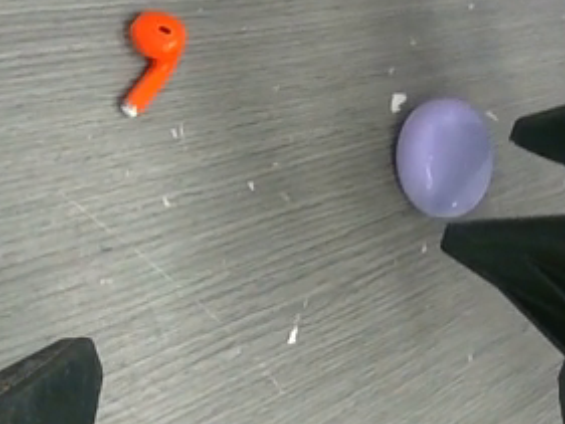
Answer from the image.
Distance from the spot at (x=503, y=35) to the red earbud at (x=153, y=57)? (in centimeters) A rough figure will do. 19 centimeters
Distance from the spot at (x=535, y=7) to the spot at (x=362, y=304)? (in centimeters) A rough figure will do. 18 centimeters
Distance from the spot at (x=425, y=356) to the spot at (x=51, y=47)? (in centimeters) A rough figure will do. 20 centimeters
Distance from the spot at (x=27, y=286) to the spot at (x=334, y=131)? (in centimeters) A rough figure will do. 13 centimeters
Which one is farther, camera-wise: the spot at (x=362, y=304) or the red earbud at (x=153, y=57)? the spot at (x=362, y=304)
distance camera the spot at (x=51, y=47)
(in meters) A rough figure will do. 0.23 meters
